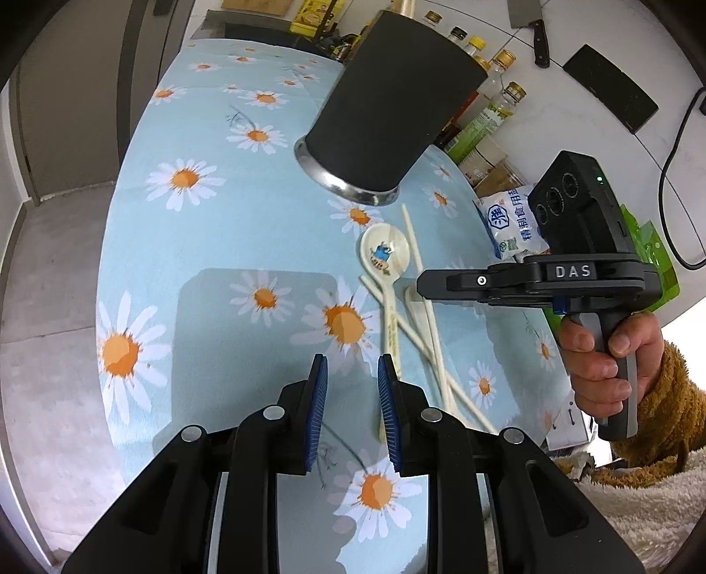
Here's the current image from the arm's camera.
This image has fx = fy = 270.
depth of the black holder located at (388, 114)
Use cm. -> 17.3 centimetres
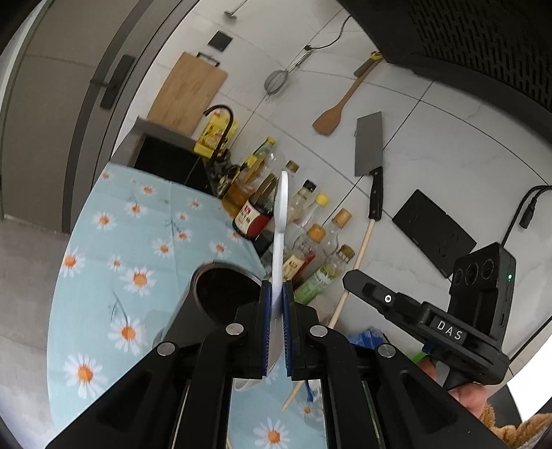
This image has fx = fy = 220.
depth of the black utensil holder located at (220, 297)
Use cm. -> 25.3 centimetres
